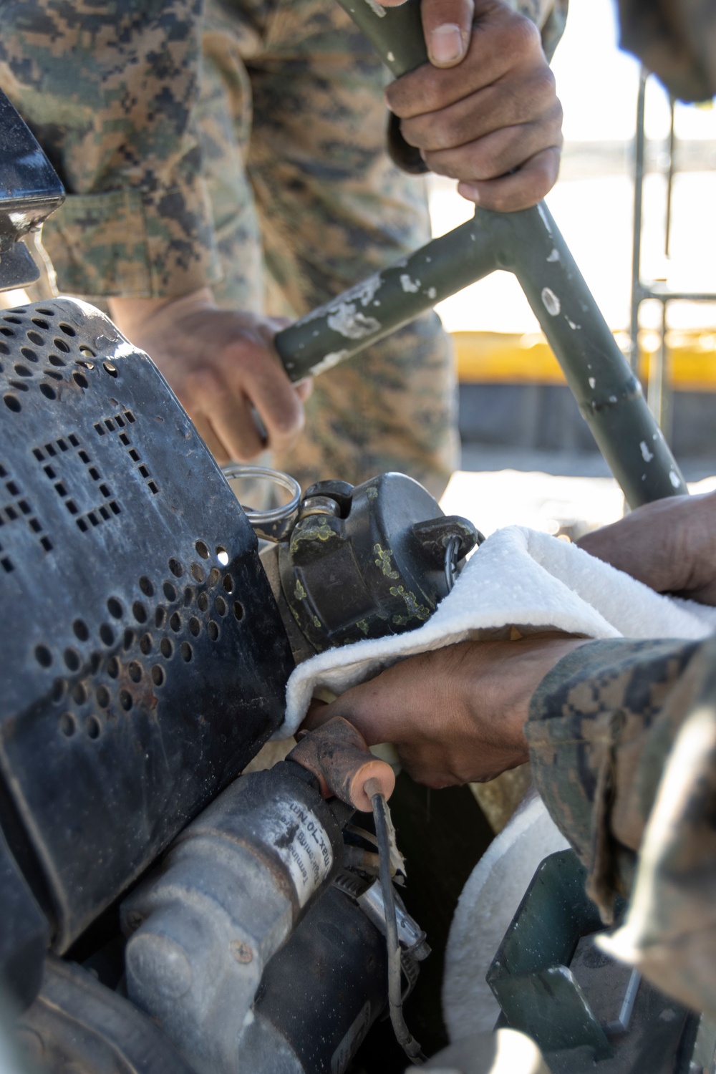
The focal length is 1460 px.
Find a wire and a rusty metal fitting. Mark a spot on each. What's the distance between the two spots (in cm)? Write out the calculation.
Wire: pixel (392, 934), depth: about 81.9 cm
Rusty metal fitting: pixel (344, 764), depth: about 84.1 cm
Difference in the image plane: about 9.6 cm
Depth difference = 84.1 - 81.9 = 2.2 cm
Distance = sqrt(difference in the image plane^2 + depth difference^2) = sqrt(9.6^2 + 2.2^2) = 9.8 cm
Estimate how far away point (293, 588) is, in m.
0.957
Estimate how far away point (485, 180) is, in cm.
125.7
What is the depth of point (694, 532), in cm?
107.5
